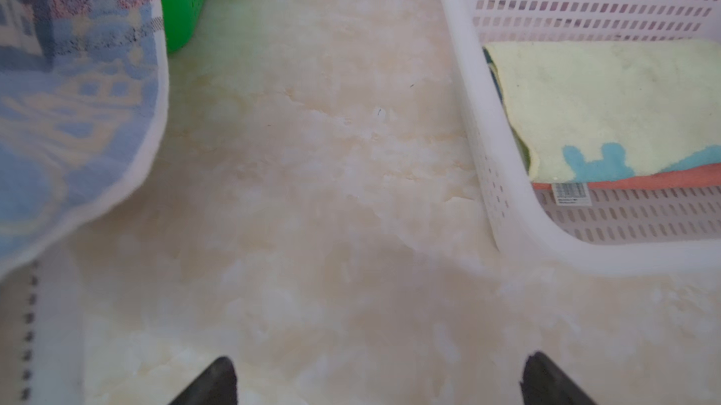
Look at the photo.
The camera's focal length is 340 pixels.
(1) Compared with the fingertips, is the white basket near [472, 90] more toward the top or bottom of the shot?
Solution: top
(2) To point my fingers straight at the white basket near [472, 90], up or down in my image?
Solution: up
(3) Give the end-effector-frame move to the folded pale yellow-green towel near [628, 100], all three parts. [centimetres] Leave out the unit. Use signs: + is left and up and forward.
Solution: [-22.4, 1.4, 23.0]
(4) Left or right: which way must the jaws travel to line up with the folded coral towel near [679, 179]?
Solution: right
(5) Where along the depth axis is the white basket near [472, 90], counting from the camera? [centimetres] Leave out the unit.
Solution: 19.5
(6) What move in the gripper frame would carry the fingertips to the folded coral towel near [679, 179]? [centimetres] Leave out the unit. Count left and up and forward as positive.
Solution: [-25.6, -3.7, 18.8]
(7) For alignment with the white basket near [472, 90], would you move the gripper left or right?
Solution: right
